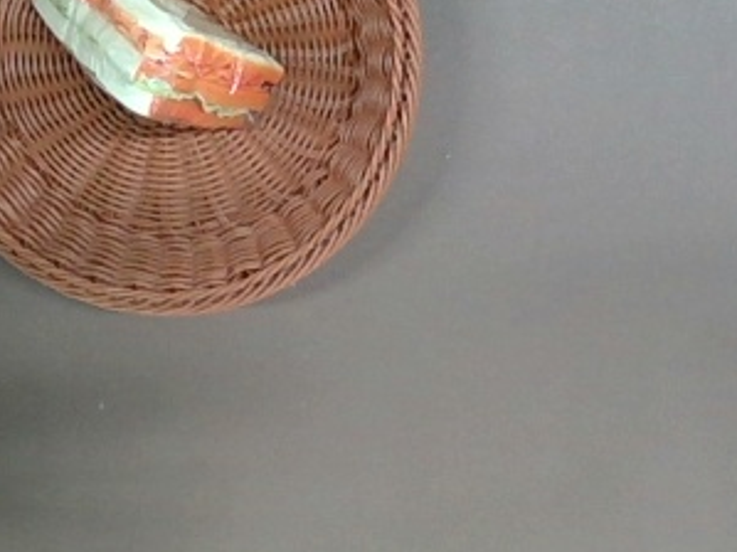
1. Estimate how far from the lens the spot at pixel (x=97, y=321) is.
Around 62 cm.
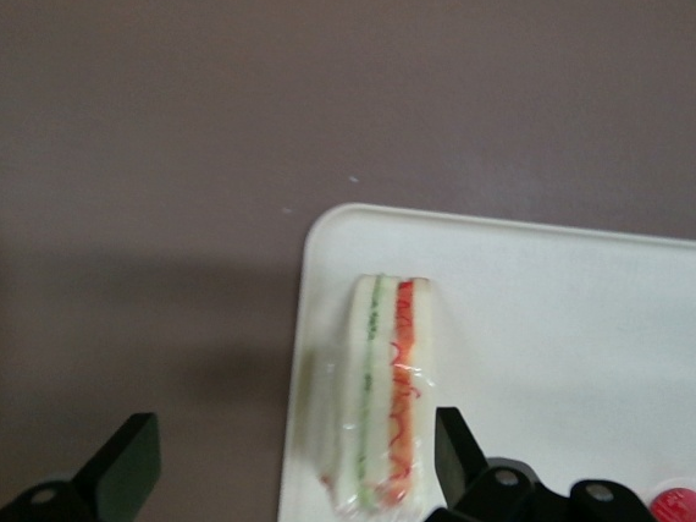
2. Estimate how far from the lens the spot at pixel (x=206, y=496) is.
Around 34 cm.
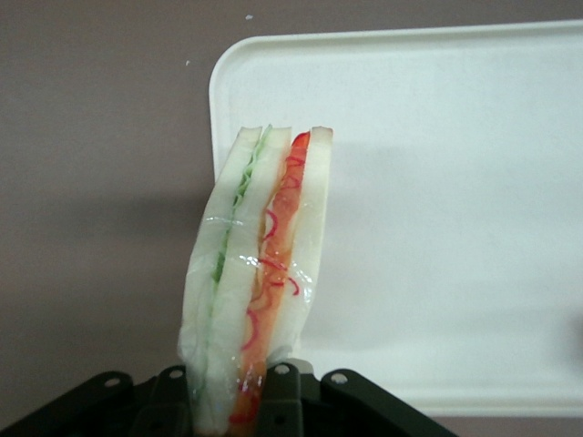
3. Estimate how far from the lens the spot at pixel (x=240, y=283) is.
Around 12 cm.
